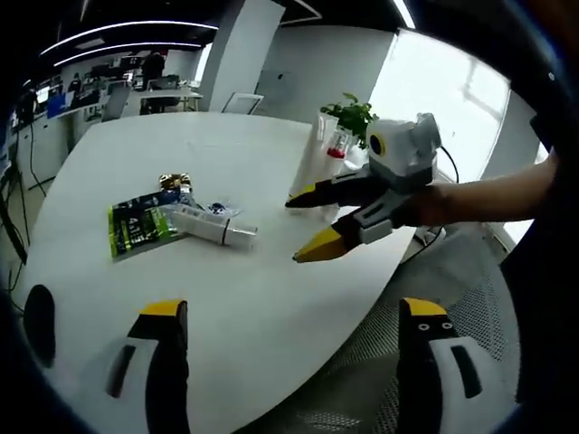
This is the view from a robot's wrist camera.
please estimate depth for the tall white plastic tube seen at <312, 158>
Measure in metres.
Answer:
I'd say 0.296 m.
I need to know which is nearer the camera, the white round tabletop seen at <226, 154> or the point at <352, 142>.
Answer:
The white round tabletop seen at <226, 154> is closer.
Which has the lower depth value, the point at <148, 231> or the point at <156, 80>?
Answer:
The point at <148, 231> is closer.
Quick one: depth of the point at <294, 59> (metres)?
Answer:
About 2.573 m.
